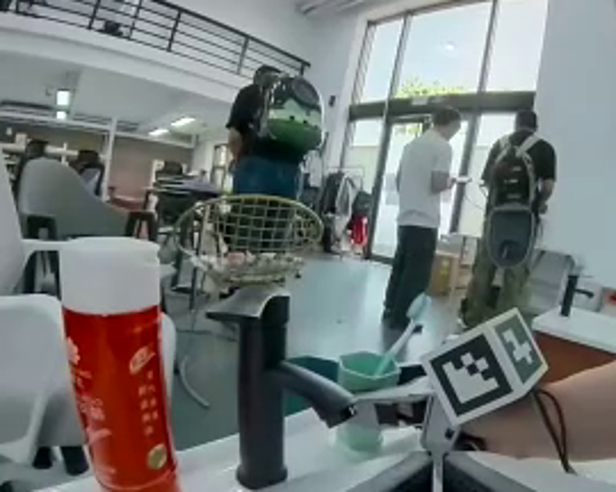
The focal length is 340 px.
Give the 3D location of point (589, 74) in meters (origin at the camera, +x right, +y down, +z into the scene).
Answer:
(2.854, -2.025, 2.739)

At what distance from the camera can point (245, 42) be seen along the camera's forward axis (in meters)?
5.687

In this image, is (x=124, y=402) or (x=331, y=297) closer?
(x=124, y=402)

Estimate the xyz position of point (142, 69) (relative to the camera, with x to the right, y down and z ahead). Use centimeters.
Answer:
(-248.7, -252.0, 491.7)

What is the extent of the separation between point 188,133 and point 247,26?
2020 mm

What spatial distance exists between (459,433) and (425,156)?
1999mm

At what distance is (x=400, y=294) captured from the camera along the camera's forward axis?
2.321 meters

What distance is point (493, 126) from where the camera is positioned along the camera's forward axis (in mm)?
3984

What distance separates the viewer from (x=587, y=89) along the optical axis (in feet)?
9.075

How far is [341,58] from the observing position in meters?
5.779

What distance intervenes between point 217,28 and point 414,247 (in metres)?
5.268

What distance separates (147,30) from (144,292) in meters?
6.156

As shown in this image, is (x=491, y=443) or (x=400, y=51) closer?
(x=491, y=443)

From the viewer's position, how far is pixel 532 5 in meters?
3.522

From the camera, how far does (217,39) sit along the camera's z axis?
215.04 inches

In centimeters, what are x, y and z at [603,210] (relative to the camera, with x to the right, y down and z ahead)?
(290.3, -45.1, 263.0)

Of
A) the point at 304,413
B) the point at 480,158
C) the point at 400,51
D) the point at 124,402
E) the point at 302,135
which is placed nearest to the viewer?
the point at 124,402

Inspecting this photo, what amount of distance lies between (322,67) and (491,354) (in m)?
6.753

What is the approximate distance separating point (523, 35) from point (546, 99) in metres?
1.264

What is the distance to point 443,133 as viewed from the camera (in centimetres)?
204.7

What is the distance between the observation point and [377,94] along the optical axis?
548.5cm

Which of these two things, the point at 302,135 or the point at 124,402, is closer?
the point at 124,402

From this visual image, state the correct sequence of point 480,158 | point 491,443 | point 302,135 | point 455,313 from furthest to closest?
point 480,158
point 455,313
point 302,135
point 491,443
